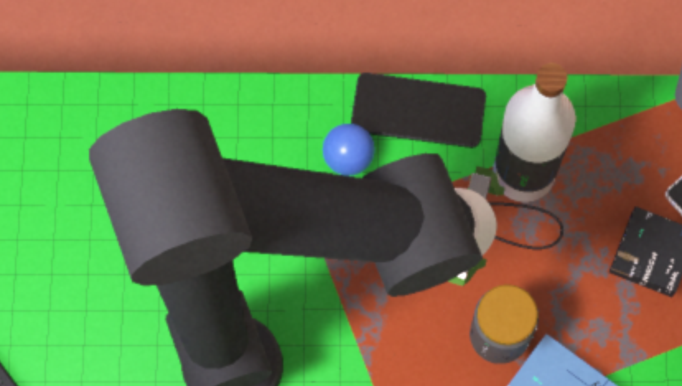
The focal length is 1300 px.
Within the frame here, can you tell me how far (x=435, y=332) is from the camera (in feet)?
4.97

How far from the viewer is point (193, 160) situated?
0.89m

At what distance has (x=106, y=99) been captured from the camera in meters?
1.62

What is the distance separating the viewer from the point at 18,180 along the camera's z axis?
5.232 ft

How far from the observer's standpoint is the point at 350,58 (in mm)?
2271

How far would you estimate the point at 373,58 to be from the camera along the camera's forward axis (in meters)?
2.27

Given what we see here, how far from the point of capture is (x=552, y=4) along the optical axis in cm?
228.5

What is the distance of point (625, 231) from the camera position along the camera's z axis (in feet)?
4.99

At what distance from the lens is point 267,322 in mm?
1530
